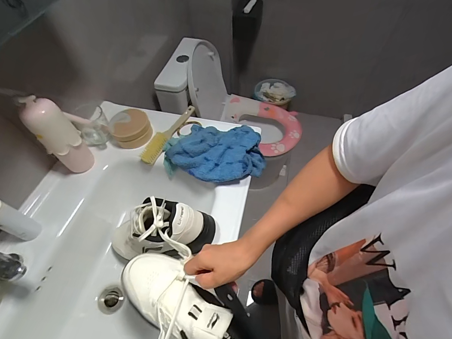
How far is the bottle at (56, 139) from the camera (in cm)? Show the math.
Edges: (18, 98), (94, 159)
Actual span across the line of sight ≈ 22.4 cm
Span in pixels = sqrt((94 - 18)^2 + (159 - 98)^2) = 97 px
Focal length ≈ 240 px
Depth = focal length * actual span / span in pixels = 240 * 22.4 / 97 = 55.4 cm
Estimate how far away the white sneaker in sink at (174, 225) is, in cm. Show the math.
Edges: (113, 233), (215, 229)
Actual span across the line of sight ≈ 22.2 cm
Span in pixels = sqrt((215 - 113)^2 + (233 - 229)^2) = 102 px
Depth = focal length * actual span / span in pixels = 240 * 22.2 / 102 = 52.2 cm
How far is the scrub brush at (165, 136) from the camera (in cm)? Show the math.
Edges: (189, 106), (145, 163)
Actual span across the line of sight ≈ 20.3 cm
Span in pixels = sqrt((189 - 145)^2 + (163 - 106)^2) = 72 px
Depth = focal length * actual span / span in pixels = 240 * 20.3 / 72 = 67.7 cm
